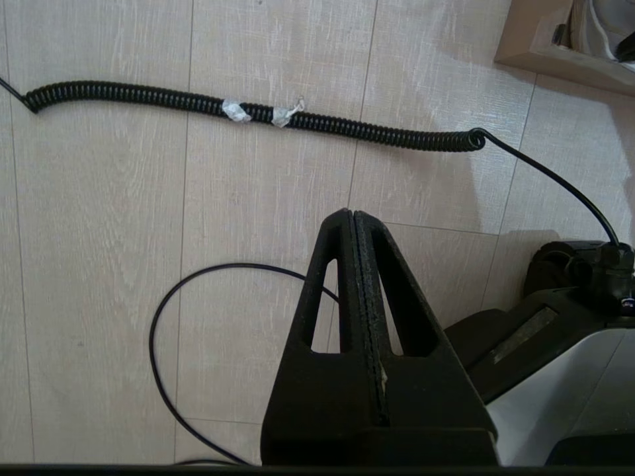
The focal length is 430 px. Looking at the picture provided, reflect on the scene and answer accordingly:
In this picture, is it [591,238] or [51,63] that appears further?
[591,238]

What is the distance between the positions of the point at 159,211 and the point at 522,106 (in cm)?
47.0

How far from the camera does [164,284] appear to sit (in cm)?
57.1

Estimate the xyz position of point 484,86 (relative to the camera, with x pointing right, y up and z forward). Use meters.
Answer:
(0.201, 0.182, 0.522)

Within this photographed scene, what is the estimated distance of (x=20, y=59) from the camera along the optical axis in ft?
1.604

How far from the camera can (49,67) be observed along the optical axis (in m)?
0.493

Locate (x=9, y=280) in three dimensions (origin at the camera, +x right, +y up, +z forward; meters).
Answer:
(-0.407, -0.056, 0.562)

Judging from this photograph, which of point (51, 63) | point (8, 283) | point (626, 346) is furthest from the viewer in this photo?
point (8, 283)

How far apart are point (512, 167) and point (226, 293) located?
40.6cm

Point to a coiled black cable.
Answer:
(249, 115)

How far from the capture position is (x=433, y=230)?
0.565 meters

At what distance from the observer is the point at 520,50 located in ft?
1.564

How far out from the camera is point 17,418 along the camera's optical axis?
618 mm

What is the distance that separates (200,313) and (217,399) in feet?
0.454

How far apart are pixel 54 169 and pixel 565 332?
1.891ft

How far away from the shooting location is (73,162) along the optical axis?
1.717ft

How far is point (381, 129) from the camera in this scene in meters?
0.508

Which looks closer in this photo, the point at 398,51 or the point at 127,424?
the point at 398,51
